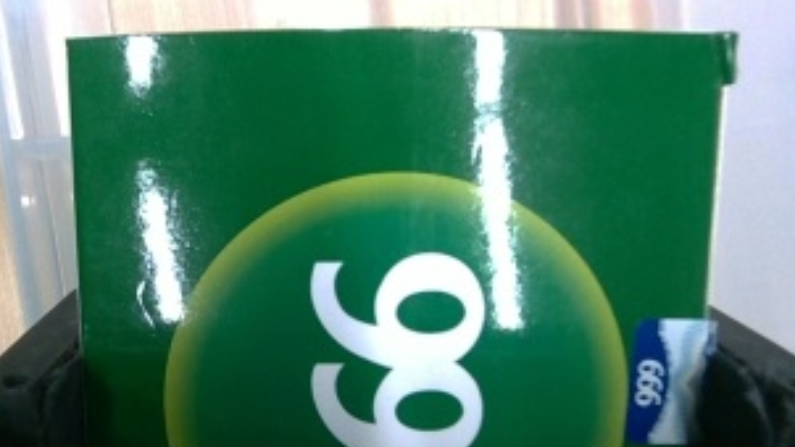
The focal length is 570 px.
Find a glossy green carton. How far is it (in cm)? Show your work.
Position in the image: (396, 206)
Endpoints: (82, 303), (704, 303)
Apparent size = 704 - 82 = 622 px
Actual size ≈ 7.7 cm
Distance from the camera = focal length × actual size / apparent size = 570 × 7.7 / 622 = 7.1 cm
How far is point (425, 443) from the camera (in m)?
0.072
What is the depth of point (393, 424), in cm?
7.1
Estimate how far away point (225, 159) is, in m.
0.067
